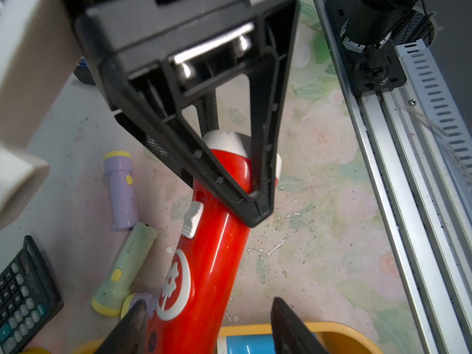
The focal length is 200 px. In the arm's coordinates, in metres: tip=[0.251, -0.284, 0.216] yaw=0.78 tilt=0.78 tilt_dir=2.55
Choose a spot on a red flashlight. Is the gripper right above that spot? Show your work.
Red flashlight: pixel (190, 311)
Going straight down, the gripper lands at: (209, 301)
Gap right in the image ≈ -0.008 m
Gap up in the image ≈ -0.004 m
Image right, in the arm's axes = (cos(yaw), sin(yaw)) = (cos(0.78), sin(0.78)) = (0.711, 0.703)
Image up, in the arm's axes = (-sin(yaw), cos(yaw)) = (-0.703, 0.711)
Move = gap right * image right + gap up * image up = -0.008 * (0.711, 0.703) + (-0.004) * (-0.703, 0.711) = (-0.003, -0.008) m
New position = tip + move = (0.251, -0.284) + (-0.003, -0.008) = (0.248, -0.292) m
Length of the move = sqrt((-0.003)^2 + (-0.008)^2) = 0.009 m
Lined up (within 0.02 m)? 0.009 < 0.02, so yes
